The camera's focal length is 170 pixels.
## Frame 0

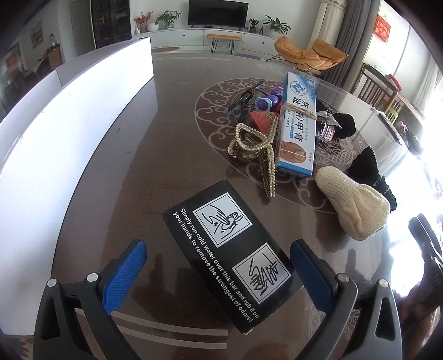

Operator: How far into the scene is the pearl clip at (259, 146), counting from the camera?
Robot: around 16.5 centimeters
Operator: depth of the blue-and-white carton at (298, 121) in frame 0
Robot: around 16.9 centimeters
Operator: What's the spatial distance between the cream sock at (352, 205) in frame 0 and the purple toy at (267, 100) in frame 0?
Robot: around 17.4 centimeters
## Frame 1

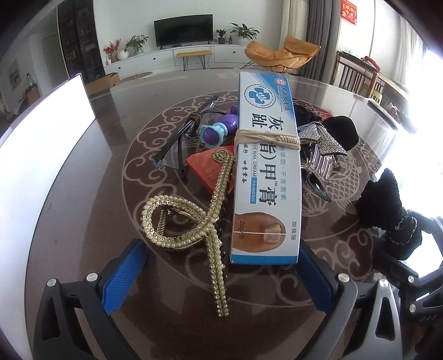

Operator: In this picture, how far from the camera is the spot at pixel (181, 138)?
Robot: around 15.5 centimeters
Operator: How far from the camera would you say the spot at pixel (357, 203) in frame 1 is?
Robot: around 13.5 centimeters
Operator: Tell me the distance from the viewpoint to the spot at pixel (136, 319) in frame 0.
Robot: around 10.1 centimeters
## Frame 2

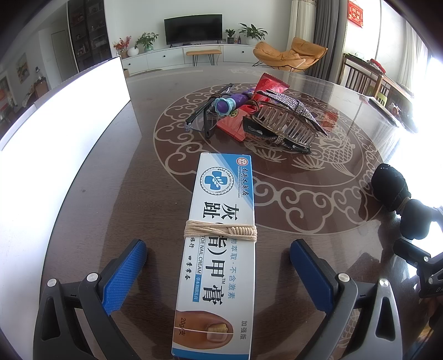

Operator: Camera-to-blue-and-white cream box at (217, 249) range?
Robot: around 9.3 centimeters
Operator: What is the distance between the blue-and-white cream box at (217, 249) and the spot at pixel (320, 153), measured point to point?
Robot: around 17.2 centimeters
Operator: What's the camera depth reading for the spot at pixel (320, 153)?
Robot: around 17.7 centimeters
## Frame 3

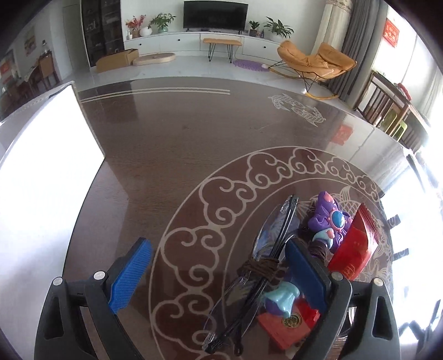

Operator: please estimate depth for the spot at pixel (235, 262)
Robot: around 12.5 centimeters
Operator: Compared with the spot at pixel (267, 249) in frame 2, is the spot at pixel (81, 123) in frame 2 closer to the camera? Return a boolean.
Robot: false
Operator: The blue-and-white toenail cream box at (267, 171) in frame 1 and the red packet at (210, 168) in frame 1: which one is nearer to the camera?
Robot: the blue-and-white toenail cream box
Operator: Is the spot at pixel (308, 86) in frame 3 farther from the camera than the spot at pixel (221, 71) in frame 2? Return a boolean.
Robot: true
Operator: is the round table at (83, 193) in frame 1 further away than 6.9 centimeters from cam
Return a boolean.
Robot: true
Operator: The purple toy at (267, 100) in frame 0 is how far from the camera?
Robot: around 20.9 centimeters
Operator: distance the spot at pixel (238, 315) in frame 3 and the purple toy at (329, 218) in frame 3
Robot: around 10.9 centimeters
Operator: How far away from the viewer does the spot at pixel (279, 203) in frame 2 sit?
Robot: around 13.7 centimeters
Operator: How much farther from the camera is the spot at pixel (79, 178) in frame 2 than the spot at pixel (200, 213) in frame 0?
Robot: 4.2 centimeters
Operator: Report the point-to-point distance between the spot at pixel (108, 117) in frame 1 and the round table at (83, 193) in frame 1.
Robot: around 18.0 centimeters
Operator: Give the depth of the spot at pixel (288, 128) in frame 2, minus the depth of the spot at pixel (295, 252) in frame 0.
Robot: 6.1 centimeters
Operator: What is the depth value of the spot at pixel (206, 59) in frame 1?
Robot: around 196.8 centimeters
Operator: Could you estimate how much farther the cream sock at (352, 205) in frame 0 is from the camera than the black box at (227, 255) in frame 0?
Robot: around 2.8 centimeters
